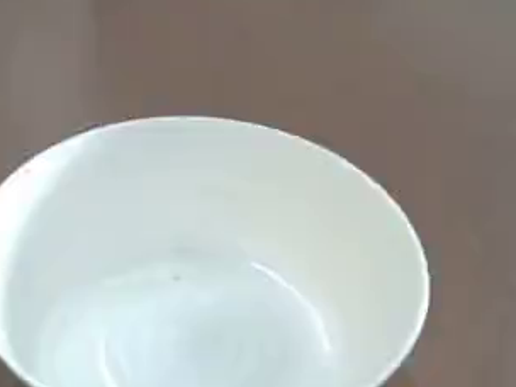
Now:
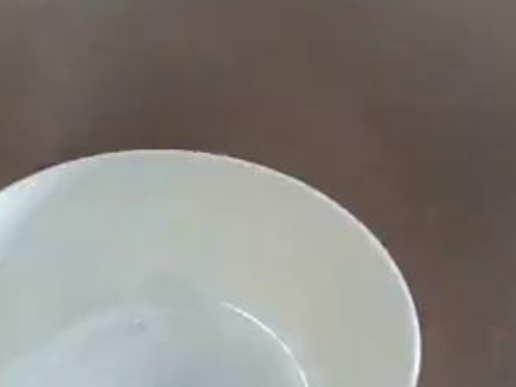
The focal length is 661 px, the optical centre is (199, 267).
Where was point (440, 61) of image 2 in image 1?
[446, 49]
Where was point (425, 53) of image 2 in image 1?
[432, 41]
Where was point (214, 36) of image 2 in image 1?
[230, 23]
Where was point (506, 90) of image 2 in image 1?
[510, 77]
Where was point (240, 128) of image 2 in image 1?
[257, 108]
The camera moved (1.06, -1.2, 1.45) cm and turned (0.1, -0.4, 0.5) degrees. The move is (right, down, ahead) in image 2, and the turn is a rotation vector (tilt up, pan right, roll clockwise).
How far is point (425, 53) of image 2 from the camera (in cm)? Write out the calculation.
Same point in image 1: (432, 41)
Lens distortion: small
Corrected for the turn = (432, 41) rotated by (-0.1, 0.4, -0.5) degrees = (435, 40)
Shift in y = 40 − 53 = -13 px
Pixels from centre = 40 − 267 = -227 px
Depth = (focal length × move down − pixels from centre × move ahead) ÷ shift = (661 × (-1.2) − (-227) × 1.45) ÷ (-13) = (-793.2 − (-329.15)) ÷ (-13) = -464.05 ÷ (-13) = 35.7 cm
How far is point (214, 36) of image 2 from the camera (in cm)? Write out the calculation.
Same point in image 1: (230, 23)
Lens distortion: small
Corrected for the turn = (230, 23) rotated by (-0.1, 0.4, -0.5) degrees = (232, 24)
Shift in x = 232 − 214 = 18 px
Pixels from centre = 232 − 199 = 33 px
Depth = (focal length × move right − pixels from centre × move ahead) ÷ shift = (661 × 1.06 − 33 × 1.45) ÷ 18 = (700.66 − 47.85) ÷ 18 = 652.81 ÷ 18 = 36.3 cm
